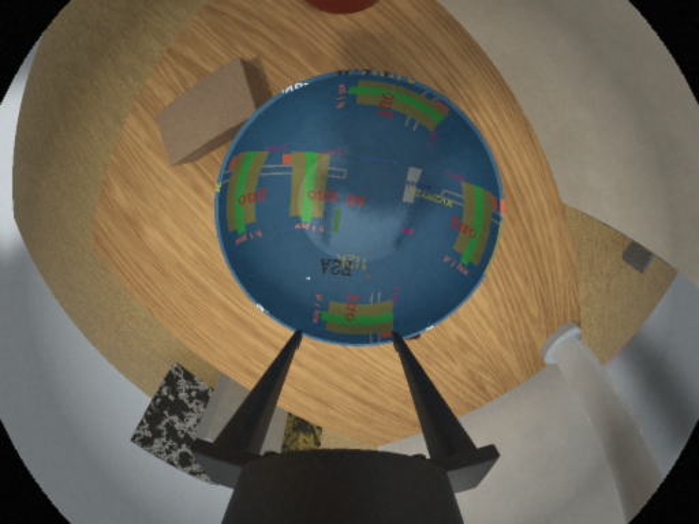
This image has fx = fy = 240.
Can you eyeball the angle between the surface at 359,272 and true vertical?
about 54°
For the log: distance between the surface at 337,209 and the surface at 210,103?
about 14 centimeters
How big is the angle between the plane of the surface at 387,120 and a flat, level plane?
about 46°
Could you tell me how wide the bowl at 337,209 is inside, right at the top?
about 19 centimeters
